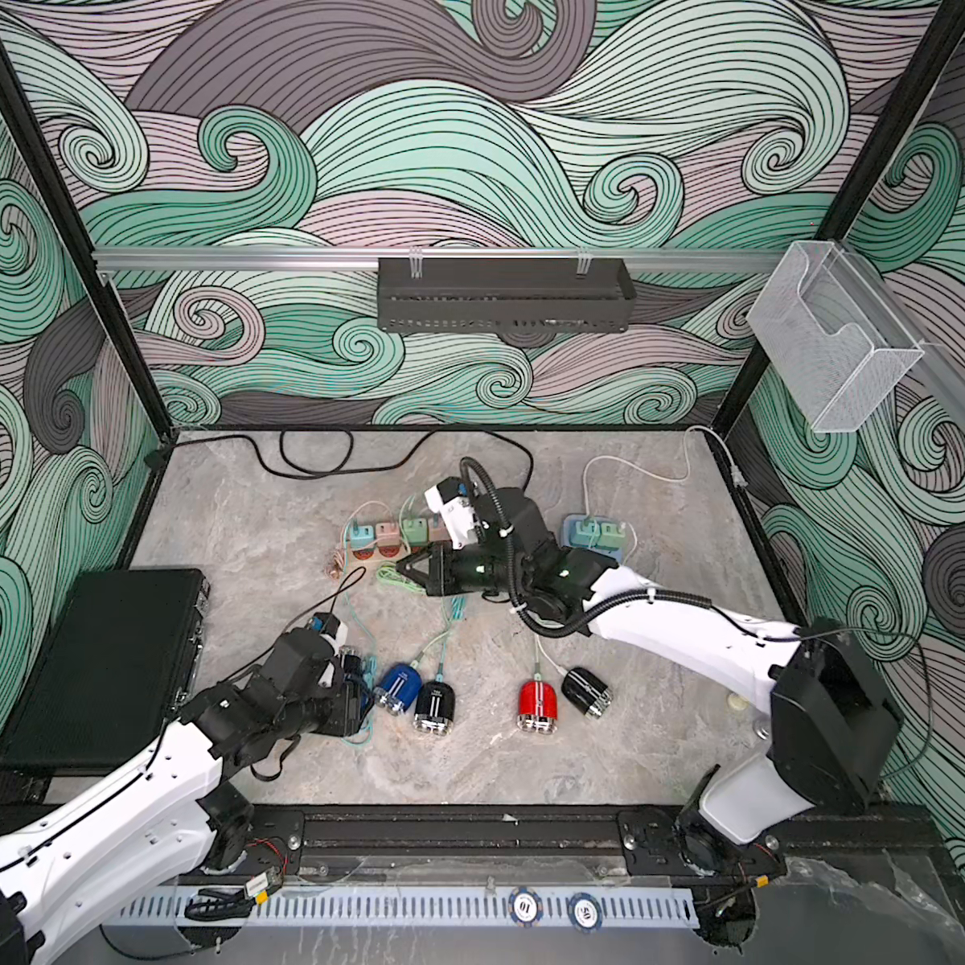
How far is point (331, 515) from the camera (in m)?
1.095
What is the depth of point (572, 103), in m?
0.816
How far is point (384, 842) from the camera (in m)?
0.763
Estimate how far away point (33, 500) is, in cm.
86.4
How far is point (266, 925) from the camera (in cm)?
70.3
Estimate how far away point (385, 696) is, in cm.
84.8
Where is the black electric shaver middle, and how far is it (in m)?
(436, 708), 0.835 m
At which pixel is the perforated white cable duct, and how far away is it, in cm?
(476, 906), 71.3 cm
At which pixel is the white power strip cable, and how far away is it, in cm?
(741, 479), 118.8 cm
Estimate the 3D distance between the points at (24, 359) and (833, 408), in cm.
115.2
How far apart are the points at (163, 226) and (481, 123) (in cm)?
52.6
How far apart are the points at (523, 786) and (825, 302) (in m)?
0.886
